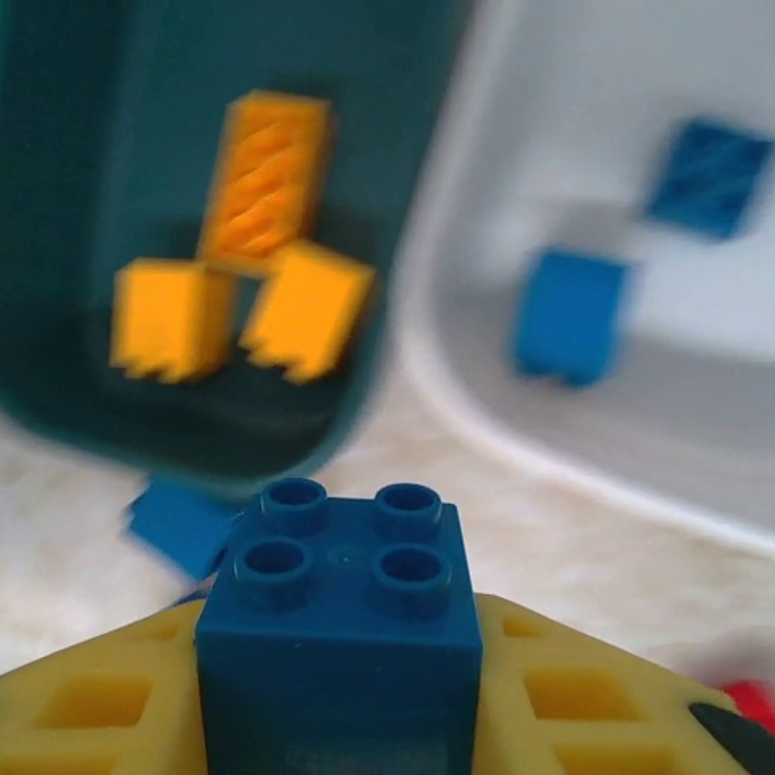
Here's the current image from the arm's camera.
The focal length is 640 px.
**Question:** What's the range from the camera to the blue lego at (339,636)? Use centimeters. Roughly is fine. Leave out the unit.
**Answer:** 7

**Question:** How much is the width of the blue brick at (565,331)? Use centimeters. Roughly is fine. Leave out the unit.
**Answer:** 3

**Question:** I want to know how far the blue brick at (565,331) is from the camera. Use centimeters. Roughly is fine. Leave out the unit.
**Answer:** 21

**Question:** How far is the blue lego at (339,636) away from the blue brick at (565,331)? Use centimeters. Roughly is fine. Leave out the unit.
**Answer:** 16

